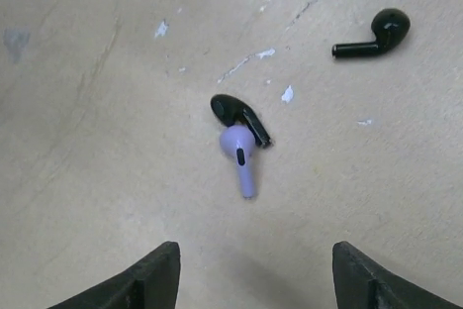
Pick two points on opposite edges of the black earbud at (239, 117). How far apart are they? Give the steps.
True size ≈ 3.1 cm
Opposite edges: (211, 99), (269, 136)
Size in pixels = √((269 - 211)² + (136 - 99)²) = 69 px
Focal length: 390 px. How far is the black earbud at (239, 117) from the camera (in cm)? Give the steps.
Depth = focal length · true size / size in pixels = 390 · 3.1 / 69 = 17.5 cm
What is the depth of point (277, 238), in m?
0.183
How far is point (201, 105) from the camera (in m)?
0.187
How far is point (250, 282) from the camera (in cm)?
18.7
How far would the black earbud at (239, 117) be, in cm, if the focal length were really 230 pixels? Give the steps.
Depth = focal length · true size / size in pixels = 230 · 3.1 / 69 = 10.3 cm
